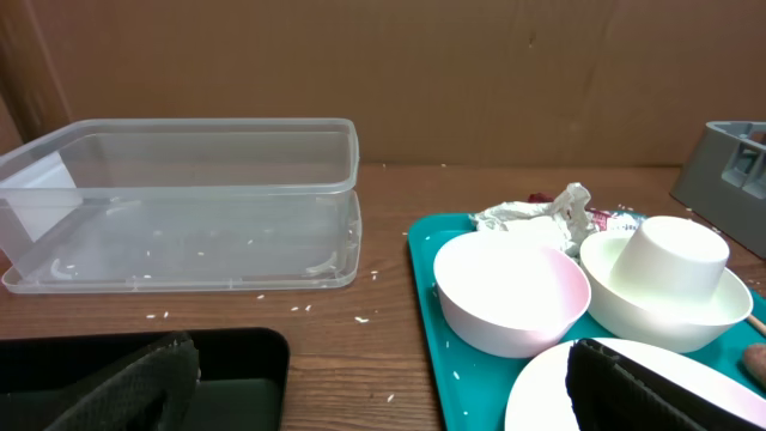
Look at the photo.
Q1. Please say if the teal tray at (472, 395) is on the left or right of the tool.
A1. Right.

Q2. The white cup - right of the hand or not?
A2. Yes.

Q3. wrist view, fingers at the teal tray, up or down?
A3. Down.

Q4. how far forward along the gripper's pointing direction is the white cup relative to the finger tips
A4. 16.3 cm.

